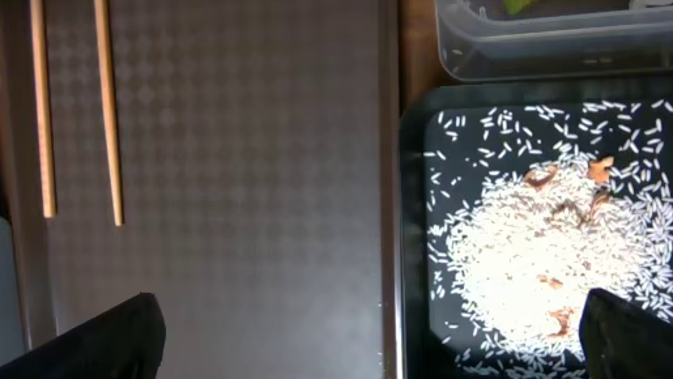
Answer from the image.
How far is the spot at [409, 378] away from the spot at [384, 229] (centimeters)? Number only.
9.4
When you look at this photo, can you tell me which of the two, the spot at [409, 378] or the spot at [166, 254], is positioned farther away from the camera that took it?
spot at [166, 254]
The spot at [286, 188] is it farther from camera than the spot at [574, 25]? True or false?
True
